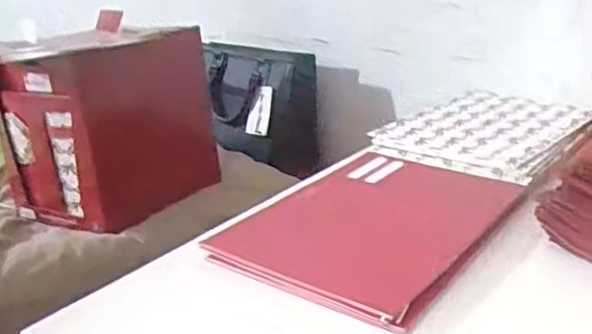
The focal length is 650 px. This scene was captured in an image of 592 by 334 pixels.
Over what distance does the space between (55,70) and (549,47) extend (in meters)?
0.648

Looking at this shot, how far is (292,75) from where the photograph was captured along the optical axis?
1.104 meters

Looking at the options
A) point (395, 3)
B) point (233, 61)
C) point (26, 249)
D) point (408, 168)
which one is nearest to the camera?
point (408, 168)

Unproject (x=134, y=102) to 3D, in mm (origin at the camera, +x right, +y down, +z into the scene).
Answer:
(-211, -84, 834)

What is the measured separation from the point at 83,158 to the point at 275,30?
50.8cm

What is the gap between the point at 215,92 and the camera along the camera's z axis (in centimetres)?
117.8

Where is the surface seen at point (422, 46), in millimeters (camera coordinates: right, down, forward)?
(200, -191, 1032)

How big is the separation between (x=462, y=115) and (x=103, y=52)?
0.447m

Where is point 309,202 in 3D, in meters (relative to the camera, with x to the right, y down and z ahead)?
(0.012, 0.033, 0.598)

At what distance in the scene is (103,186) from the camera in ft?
2.662

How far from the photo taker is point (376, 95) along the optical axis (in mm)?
1109

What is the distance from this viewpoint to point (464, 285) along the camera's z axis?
47.4 centimetres

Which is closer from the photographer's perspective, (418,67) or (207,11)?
(418,67)

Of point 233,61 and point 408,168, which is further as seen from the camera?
point 233,61

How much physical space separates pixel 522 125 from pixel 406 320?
1.359 feet

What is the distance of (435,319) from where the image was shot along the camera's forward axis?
43.4 cm

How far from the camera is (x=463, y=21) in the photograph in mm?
960

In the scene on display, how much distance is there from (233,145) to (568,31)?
0.514 m

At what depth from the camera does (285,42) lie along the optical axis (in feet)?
3.886

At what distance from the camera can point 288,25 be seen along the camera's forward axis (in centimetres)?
116.9

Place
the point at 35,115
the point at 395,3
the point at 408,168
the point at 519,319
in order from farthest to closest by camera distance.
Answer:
the point at 395,3 → the point at 35,115 → the point at 408,168 → the point at 519,319

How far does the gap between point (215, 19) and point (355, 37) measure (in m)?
0.277
